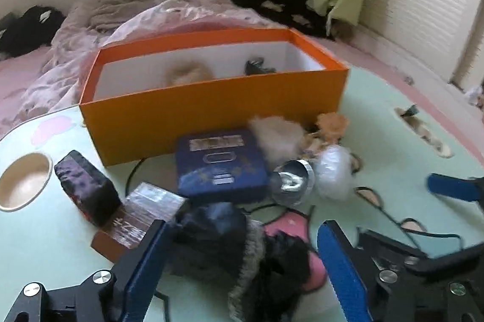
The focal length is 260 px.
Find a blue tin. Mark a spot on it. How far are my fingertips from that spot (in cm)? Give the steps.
Where the fingertips would meet: at (242, 225), depth ≈ 13.1 cm
Blue tin: at (221, 166), depth ≈ 18.6 cm
Ahead = object depth - fingertip depth = 18.6 - 13.1 = 5.5 cm
Right of the fingertips ≈ -1.5 cm
Down from the fingertips ≈ -2.8 cm
Straight-line distance = sqrt(ahead^2 + right^2 + down^2) = sqrt(5.5^2 + (-1.5)^2 + (-2.8)^2) = 6.4 cm
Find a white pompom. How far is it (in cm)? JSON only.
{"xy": [278, 137], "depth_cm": 20.3}
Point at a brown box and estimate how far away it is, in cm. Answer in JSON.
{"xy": [136, 217], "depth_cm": 15.2}
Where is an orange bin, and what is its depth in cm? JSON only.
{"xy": [210, 95], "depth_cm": 19.3}
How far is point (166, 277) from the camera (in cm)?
14.4
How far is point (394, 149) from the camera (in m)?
0.243
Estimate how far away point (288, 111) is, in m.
0.227
